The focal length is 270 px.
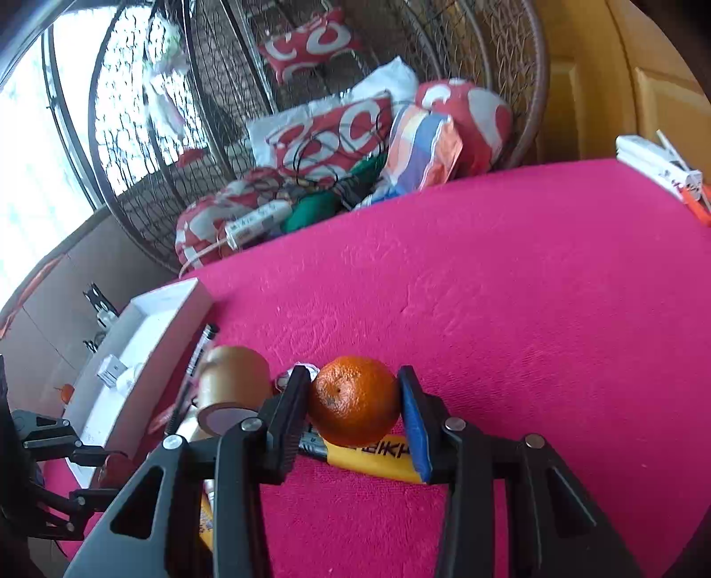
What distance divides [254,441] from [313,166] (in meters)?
0.667

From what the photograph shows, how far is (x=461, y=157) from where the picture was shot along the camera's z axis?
26.9cm

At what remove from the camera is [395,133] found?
453 mm

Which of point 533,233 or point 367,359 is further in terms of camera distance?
point 533,233

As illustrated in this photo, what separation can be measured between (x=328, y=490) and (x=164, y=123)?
0.699 metres

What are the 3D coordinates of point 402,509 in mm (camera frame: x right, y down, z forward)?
(22, 98, 97)

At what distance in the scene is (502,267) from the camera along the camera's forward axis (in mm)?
183

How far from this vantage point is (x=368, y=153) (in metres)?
0.583

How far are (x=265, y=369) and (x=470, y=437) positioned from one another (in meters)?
0.128

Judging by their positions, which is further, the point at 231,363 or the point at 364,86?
the point at 364,86

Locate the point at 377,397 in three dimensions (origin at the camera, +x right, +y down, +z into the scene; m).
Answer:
(0.009, 0.037, 0.098)

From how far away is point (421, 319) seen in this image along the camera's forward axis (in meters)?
0.177

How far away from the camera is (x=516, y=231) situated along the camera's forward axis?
20.4cm

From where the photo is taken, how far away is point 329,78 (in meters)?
0.656

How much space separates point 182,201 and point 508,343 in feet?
2.356

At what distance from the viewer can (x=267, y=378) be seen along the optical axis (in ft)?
0.516

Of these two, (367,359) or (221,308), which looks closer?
(367,359)

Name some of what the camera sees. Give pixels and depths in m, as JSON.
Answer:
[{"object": "orange", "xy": [354, 400], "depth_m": 0.096}]
